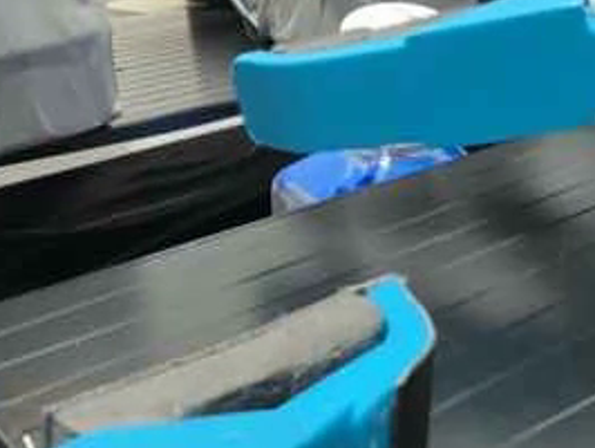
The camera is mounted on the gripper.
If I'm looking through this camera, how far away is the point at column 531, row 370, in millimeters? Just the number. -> 201
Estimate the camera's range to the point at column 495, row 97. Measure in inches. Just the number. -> 8.5
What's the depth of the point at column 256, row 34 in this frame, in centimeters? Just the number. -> 55.2
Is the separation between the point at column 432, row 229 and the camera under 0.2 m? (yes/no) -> No
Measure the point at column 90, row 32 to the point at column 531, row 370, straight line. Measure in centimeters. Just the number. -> 23.2
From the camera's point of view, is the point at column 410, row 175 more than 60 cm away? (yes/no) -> No
